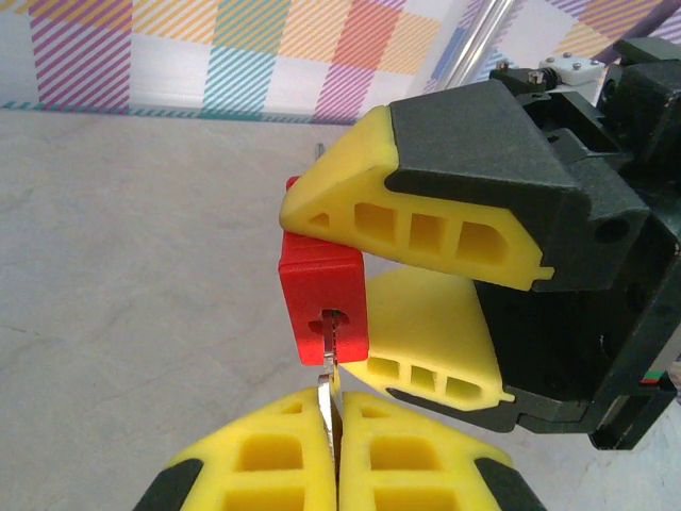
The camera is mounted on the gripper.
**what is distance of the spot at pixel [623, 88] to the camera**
I'd estimate 9.5 centimetres.

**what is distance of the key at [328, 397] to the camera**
I'd estimate 8.0 centimetres.

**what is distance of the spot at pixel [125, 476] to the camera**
I'd estimate 23.8 centimetres.

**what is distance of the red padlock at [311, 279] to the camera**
I'd estimate 9.9 centimetres.

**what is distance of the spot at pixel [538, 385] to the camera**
I'd estimate 11.0 centimetres.

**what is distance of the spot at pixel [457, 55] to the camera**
I'd estimate 70.1 centimetres.

